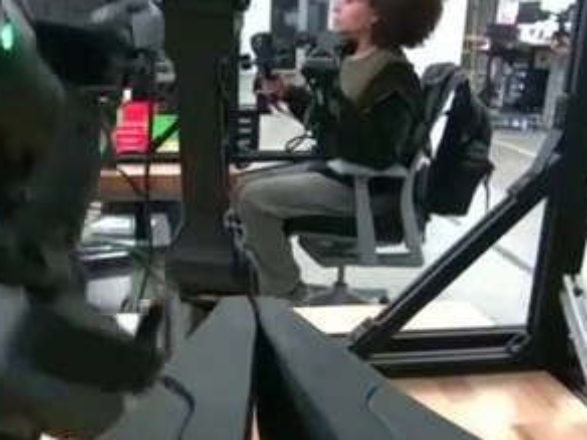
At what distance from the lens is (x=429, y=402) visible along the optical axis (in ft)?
2.235

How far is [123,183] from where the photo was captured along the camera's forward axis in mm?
1524

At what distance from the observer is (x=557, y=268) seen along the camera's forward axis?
0.725 metres

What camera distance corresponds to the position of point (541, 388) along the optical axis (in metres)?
0.725

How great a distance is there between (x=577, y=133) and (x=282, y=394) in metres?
0.674

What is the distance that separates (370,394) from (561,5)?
228.27 inches

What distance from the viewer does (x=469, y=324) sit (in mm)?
818

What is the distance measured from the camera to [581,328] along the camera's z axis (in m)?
0.717

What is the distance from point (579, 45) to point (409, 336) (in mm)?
348

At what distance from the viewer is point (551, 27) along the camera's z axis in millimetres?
5312

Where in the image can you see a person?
[358,113]

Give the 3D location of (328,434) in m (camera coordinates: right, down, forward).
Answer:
(0.003, 0.022, 0.067)

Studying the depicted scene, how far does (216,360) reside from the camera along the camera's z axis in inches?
3.11

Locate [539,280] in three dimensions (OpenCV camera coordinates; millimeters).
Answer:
(257, 64, 734)
